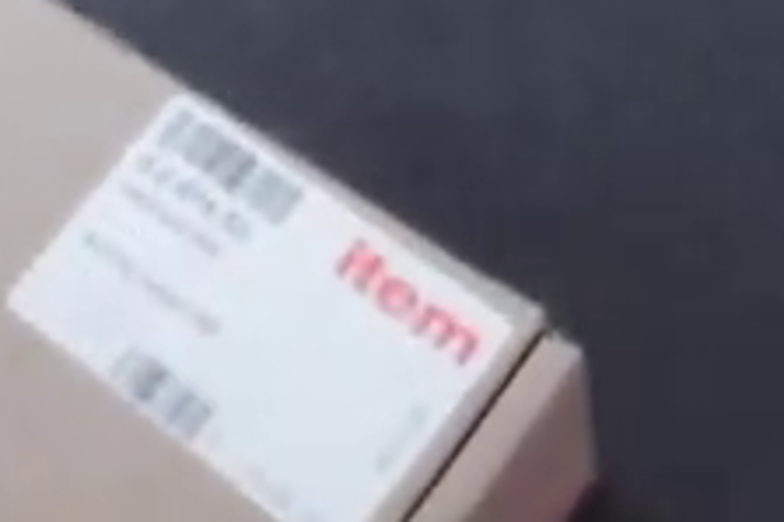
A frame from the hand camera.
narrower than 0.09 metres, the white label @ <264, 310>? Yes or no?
Yes.
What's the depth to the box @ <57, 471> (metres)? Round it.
0.29 metres.
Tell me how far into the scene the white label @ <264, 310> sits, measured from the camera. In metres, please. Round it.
0.29 metres.
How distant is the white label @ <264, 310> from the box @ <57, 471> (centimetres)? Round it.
4 centimetres.
